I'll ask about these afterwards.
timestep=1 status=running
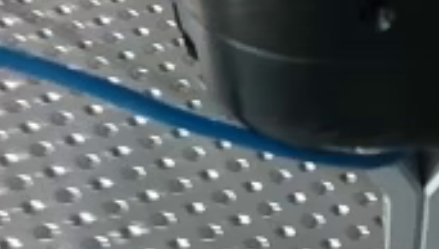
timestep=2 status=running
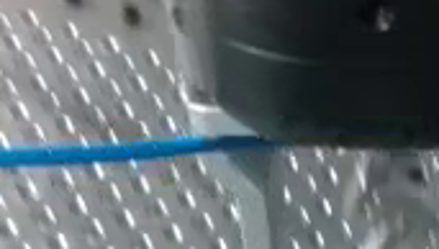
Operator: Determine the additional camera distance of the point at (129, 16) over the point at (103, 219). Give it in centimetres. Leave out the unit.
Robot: 9.5
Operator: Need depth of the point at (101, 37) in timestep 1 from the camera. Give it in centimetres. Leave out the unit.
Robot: 41.0
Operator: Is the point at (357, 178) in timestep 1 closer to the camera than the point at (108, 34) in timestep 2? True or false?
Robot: True
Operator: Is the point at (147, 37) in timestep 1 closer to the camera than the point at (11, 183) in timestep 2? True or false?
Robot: False
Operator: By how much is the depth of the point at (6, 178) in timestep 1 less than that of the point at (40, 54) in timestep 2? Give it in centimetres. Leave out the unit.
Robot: 5.6
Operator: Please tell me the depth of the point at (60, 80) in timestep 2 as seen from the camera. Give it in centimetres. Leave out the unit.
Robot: 38.9
